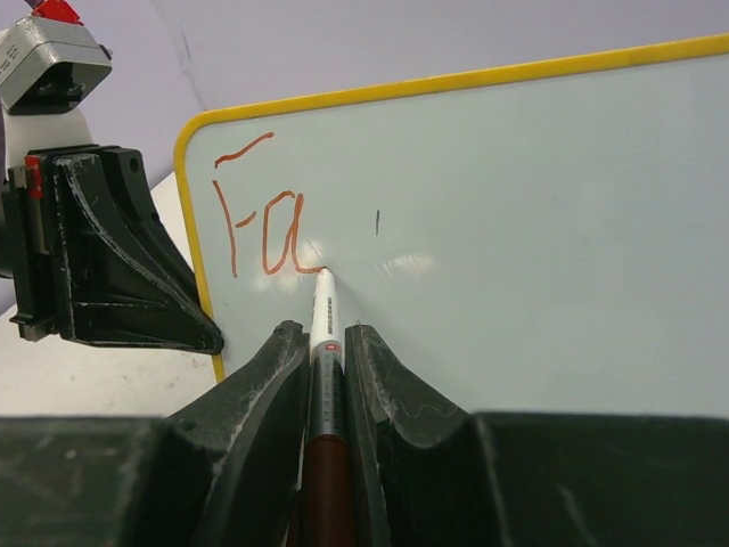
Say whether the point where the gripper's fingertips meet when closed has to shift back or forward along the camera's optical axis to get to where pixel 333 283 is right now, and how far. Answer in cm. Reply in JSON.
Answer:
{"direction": "forward", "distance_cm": 6.0}

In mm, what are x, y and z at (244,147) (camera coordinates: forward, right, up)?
(231, -57, 59)

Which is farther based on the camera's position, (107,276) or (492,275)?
(107,276)

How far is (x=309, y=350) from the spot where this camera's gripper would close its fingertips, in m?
0.022

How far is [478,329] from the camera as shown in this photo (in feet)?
0.722

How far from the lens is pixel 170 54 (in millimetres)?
799

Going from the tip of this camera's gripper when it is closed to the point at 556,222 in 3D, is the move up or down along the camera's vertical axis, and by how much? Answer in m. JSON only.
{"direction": "up", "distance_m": 0.038}

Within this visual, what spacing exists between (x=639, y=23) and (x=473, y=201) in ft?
1.217

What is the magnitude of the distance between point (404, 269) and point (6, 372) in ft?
1.858

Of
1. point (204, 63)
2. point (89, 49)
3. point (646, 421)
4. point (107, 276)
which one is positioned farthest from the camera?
point (204, 63)

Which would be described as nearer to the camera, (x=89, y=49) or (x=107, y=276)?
(x=89, y=49)

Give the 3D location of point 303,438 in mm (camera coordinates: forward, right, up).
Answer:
(101, -13, -34)

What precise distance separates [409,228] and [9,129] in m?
0.195

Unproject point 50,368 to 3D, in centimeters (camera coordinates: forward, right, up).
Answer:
(54.4, -36.0, -10.9)

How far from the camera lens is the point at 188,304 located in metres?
0.257

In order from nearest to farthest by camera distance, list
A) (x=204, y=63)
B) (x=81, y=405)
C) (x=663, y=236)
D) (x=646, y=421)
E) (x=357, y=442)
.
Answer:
(x=646, y=421)
(x=357, y=442)
(x=663, y=236)
(x=81, y=405)
(x=204, y=63)

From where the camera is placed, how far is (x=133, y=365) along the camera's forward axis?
51.4 centimetres

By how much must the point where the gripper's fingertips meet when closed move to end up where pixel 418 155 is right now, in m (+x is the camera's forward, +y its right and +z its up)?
(0.058, 0.034, 0.067)

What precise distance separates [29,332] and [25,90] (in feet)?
0.386

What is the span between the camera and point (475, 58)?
1.809 ft

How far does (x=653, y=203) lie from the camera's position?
18.4cm

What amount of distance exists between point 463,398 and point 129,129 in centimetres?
74.3

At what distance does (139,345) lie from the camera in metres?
0.260

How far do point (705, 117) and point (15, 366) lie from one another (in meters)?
0.679

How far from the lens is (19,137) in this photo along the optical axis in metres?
0.229

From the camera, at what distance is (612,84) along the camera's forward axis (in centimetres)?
17.8

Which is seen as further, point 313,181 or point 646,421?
point 313,181
